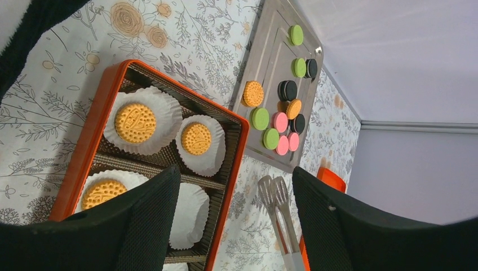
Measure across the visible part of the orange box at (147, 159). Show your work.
True span ≈ 21.0 cm
Opposite edges: (80, 134), (232, 192)
Span in the image = √((232 − 80)² + (192 − 134)²) = 163 px
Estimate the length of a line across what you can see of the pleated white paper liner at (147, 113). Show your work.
True span ≈ 8.3 cm
Opposite edges: (132, 152), (157, 88)
Span in the image = √((157 − 132)² + (152 − 88)²) = 69 px
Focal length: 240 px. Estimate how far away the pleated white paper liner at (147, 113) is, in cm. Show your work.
Distance from the camera = focal length × true span / span in the image = 240 × 8.3 / 69 = 28.9 cm
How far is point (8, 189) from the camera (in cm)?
22.6
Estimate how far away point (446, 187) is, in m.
0.76
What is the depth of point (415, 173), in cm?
82.1
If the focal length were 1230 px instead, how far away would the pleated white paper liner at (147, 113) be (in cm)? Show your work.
Distance from the camera = focal length × true span / span in the image = 1230 × 8.3 / 69 = 148.0 cm
